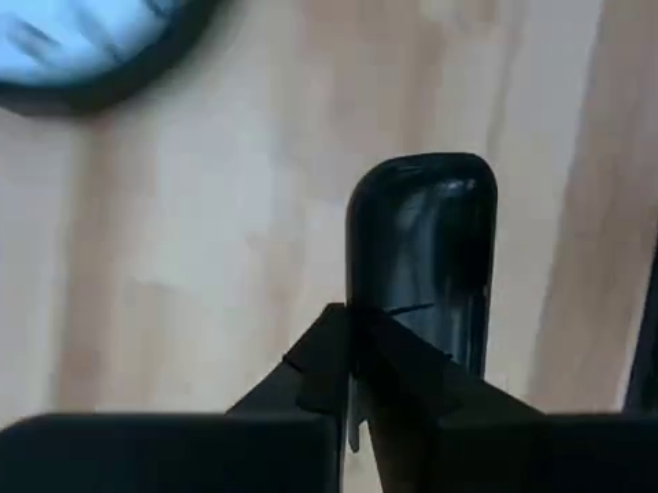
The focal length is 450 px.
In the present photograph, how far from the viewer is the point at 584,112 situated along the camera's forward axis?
1.002 feet

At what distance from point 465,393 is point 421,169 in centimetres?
6.2

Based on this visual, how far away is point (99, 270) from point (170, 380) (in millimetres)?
86

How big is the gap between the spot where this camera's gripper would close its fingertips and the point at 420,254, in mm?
25

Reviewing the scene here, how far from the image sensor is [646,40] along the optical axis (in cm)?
30.4

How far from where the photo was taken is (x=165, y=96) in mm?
292

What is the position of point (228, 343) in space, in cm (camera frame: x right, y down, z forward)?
(-6.6, 6.3, 28.8)

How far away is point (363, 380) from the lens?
0.09 metres

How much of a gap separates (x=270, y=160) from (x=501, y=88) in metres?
0.16

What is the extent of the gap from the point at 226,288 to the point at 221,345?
3.8 centimetres

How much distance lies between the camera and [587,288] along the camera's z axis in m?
0.30

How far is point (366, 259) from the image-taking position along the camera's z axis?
0.11 meters

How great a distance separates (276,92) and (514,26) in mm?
169

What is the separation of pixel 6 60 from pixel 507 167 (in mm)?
307

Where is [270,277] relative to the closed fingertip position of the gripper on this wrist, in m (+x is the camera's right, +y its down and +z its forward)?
(-0.045, 0.000, 0.182)

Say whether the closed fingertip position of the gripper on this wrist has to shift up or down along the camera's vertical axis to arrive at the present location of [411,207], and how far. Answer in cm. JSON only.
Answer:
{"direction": "up", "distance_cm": 3.0}

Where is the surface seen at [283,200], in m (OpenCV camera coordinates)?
(-0.031, -0.030, 0.294)

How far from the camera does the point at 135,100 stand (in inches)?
11.41

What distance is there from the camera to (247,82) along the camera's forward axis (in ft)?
0.97

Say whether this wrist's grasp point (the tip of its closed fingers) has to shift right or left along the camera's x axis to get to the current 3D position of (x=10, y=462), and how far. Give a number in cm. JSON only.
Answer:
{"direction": "left", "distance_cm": 3.2}

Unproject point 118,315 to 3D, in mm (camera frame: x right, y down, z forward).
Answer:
(-138, 45, 285)

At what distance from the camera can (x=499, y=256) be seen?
29.9 centimetres
